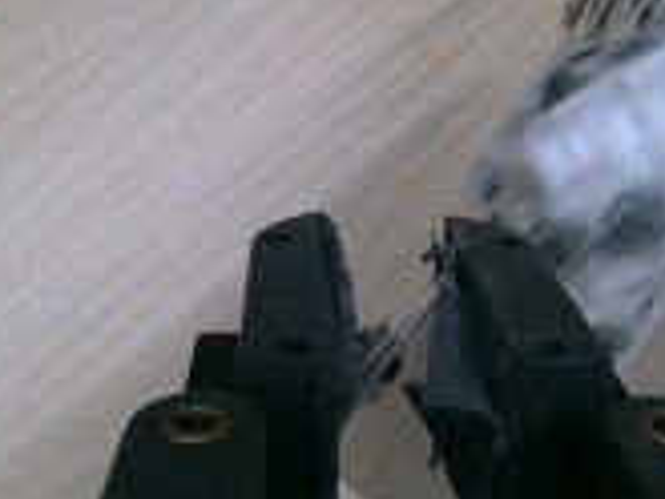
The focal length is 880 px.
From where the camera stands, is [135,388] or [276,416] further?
[135,388]

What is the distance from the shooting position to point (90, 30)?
302mm

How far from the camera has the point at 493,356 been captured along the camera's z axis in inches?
3.36

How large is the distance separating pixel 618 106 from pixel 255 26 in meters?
0.197

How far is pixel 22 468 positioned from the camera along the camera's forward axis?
242mm

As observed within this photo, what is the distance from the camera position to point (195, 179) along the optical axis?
0.283 meters

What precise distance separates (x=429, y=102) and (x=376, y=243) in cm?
5.8

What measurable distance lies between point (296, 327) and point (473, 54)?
0.249m

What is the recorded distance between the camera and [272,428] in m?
0.080

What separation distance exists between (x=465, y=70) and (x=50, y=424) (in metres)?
0.183

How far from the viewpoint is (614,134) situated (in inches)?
5.30

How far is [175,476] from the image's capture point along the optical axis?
6.6 centimetres

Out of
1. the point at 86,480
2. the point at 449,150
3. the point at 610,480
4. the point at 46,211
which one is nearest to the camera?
the point at 610,480

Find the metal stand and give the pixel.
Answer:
[364, 352]

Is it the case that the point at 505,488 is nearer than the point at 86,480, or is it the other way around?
the point at 505,488

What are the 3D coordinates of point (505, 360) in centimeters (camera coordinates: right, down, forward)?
(1.6, 1.0, 8.1)

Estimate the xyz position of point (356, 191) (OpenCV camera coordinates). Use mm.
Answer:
(8, -19, 288)

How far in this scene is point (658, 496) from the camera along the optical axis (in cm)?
6.4
